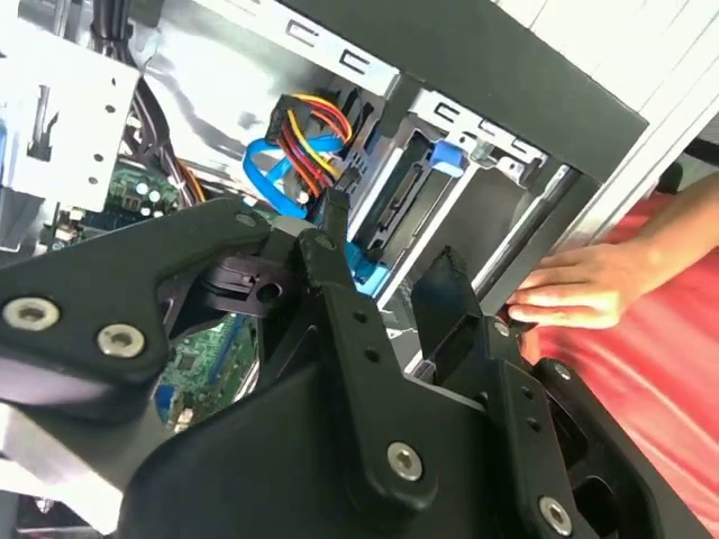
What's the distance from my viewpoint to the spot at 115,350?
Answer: 6.1 cm
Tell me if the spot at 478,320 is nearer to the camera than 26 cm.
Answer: Yes
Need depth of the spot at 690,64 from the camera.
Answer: 41.9 cm
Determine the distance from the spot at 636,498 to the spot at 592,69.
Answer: 41.3 cm
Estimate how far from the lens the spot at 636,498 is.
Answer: 8.3 cm
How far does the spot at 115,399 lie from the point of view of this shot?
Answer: 6.0 cm
